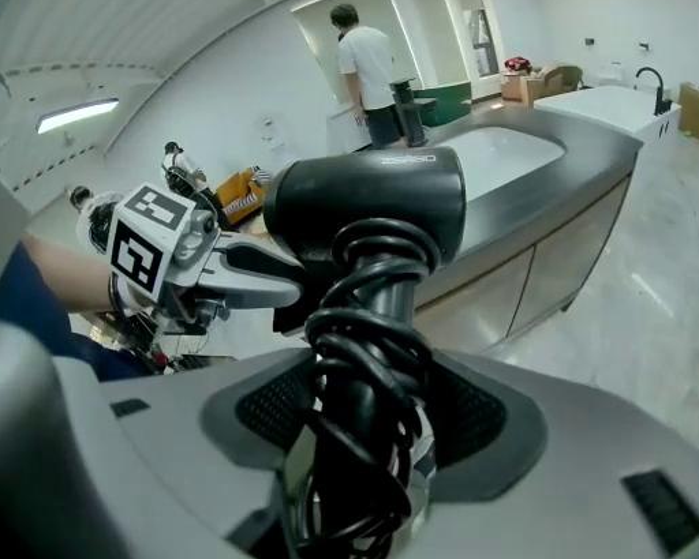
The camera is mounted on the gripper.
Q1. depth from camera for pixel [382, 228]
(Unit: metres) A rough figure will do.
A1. 0.11 metres.

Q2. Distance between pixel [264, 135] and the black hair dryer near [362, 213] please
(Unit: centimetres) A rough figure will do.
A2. 361 centimetres.

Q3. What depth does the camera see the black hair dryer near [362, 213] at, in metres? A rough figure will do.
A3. 0.11 metres.

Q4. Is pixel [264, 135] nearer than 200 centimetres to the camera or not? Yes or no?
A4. No.

